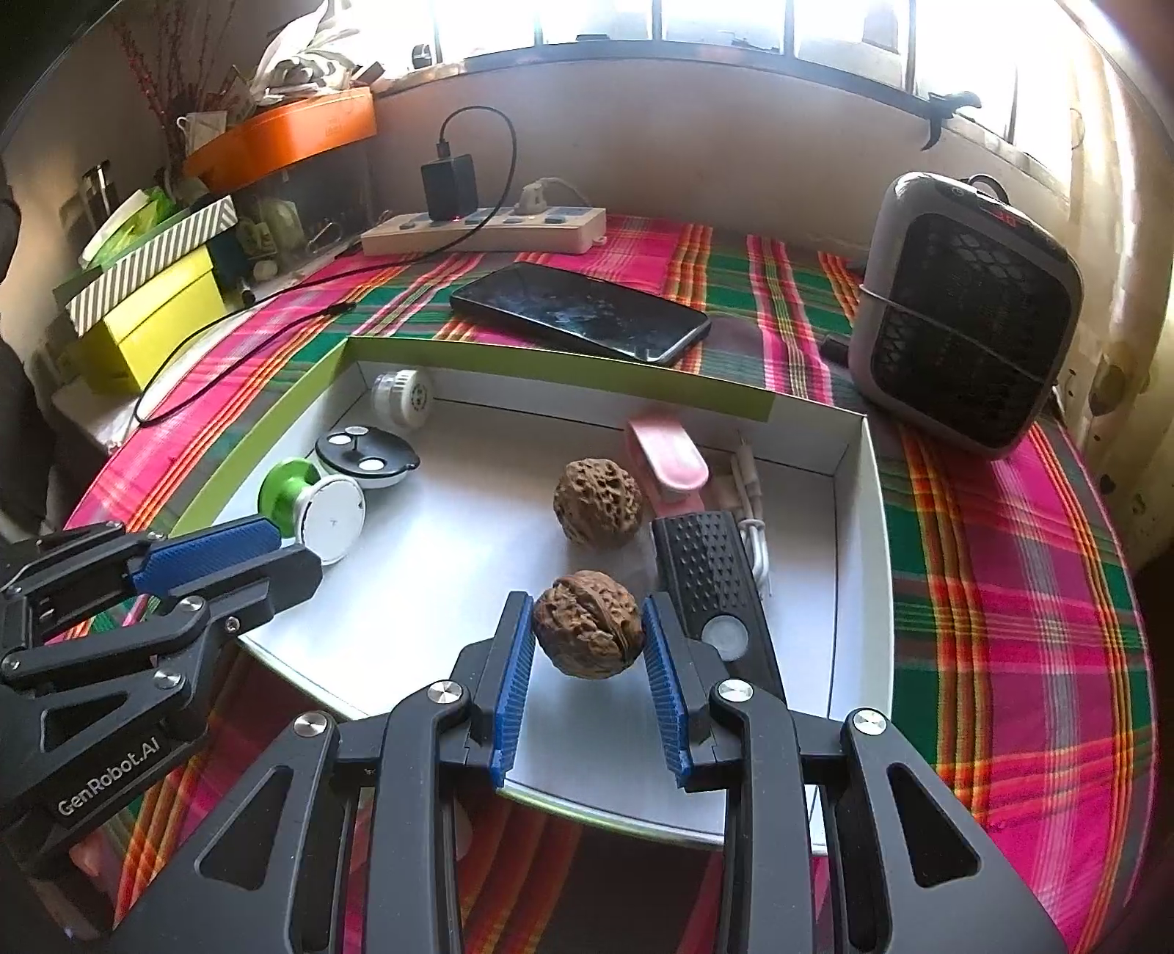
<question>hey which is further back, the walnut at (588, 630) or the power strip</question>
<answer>the power strip</answer>
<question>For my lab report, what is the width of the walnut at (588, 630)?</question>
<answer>approx. 2.7 centimetres</answer>
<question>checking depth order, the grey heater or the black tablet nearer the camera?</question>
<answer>the grey heater</answer>
